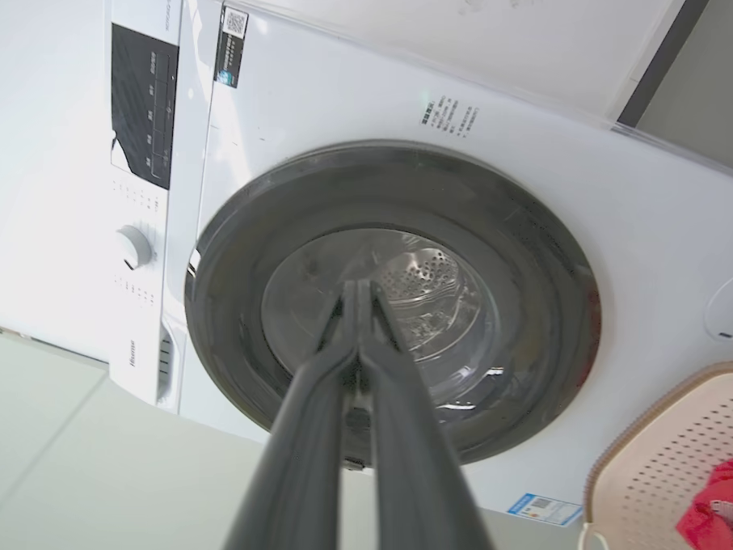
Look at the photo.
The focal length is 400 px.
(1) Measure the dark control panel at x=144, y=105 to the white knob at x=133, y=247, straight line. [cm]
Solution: 17.2 centimetres
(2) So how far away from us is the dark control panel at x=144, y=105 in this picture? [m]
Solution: 0.420 metres
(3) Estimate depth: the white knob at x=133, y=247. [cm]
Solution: 49.6 centimetres
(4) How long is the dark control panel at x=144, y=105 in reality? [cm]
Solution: 15.1 centimetres
